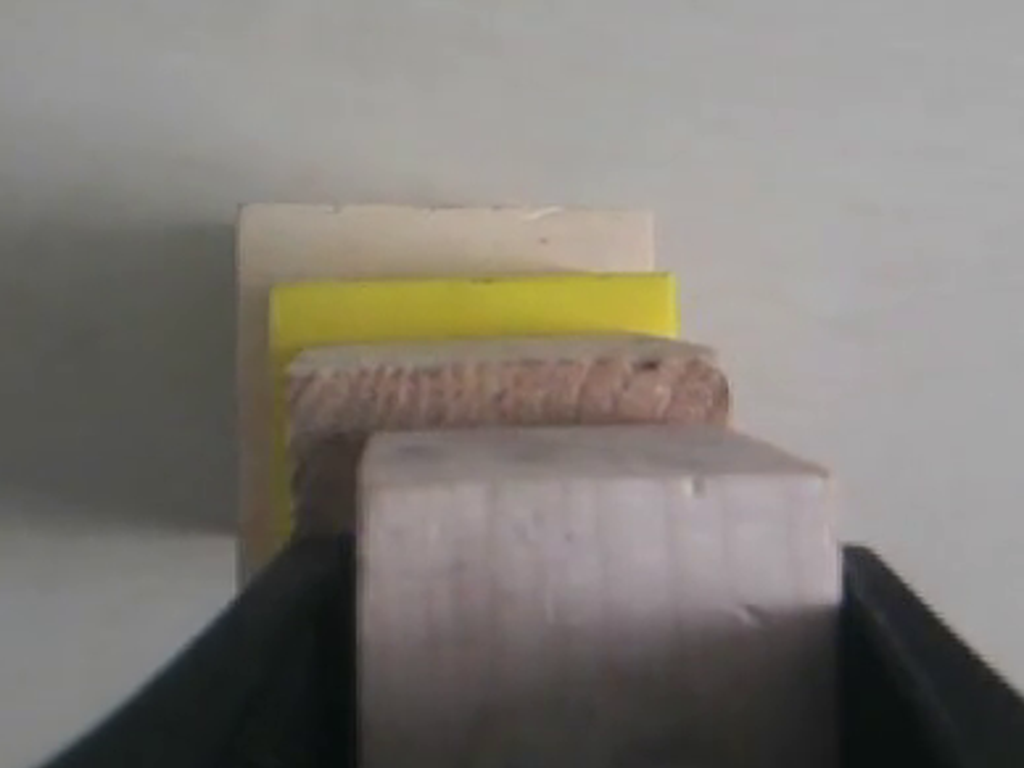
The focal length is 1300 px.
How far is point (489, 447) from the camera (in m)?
0.123
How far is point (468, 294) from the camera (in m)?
0.189
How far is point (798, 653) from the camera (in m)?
0.104
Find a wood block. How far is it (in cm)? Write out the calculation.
Position in the image: (600, 603)
Endpoints: (360, 704), (832, 704)
Apparent span = 832 - 360 = 472 px
Actual span: about 3.7 cm
Distance from the camera = focal length * actual span / apparent span = 1300 * 3.7 / 472 = 10.2 cm
